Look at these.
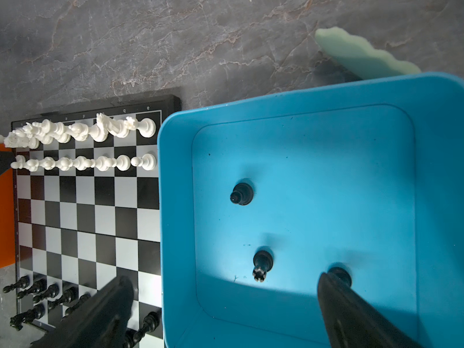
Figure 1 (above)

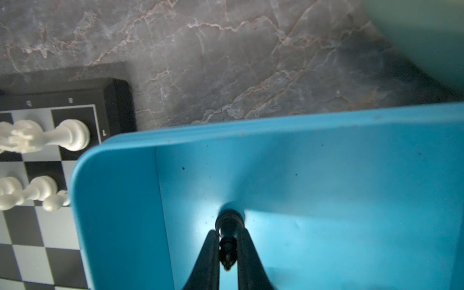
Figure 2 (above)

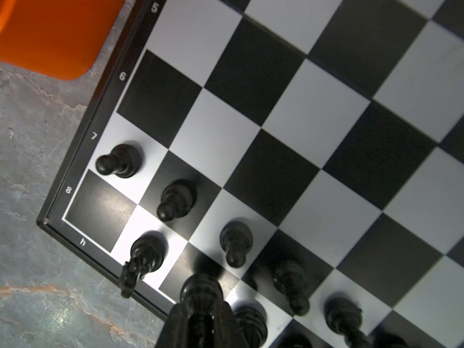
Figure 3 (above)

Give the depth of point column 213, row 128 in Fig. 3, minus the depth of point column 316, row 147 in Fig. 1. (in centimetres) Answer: -5.4
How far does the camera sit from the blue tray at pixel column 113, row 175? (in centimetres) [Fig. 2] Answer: 7.4
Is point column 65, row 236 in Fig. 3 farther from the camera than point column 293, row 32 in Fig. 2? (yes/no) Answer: yes
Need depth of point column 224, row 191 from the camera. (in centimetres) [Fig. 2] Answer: 11.0
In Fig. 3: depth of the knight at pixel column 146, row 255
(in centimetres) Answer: 10.7
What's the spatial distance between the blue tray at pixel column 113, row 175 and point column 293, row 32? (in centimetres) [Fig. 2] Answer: 11.6
